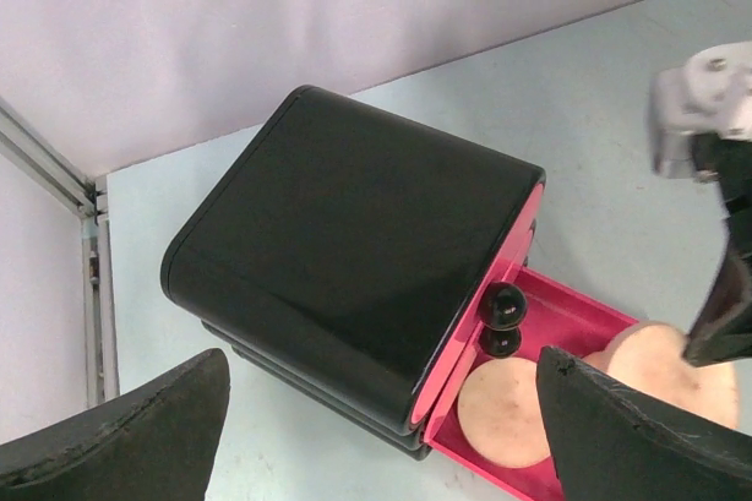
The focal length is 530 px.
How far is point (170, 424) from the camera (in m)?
0.109
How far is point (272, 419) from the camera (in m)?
0.480
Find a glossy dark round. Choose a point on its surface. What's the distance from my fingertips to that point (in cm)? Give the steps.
Where the fingertips would meet: pixel (381, 359), depth ≈ 14.9 cm
Glossy dark round: pixel (505, 305), depth ≈ 32.2 cm
Forward = object depth - fingertip depth = 32.2 - 14.9 = 17.3 cm
Right of the fingertips ≈ 7.4 cm
Down from the fingertips ≈ -1.2 cm
Total distance = √(forward² + right² + down²) = √(17.3² + 7.4² + (-1.2)²) = 18.9 cm
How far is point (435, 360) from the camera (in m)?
0.296
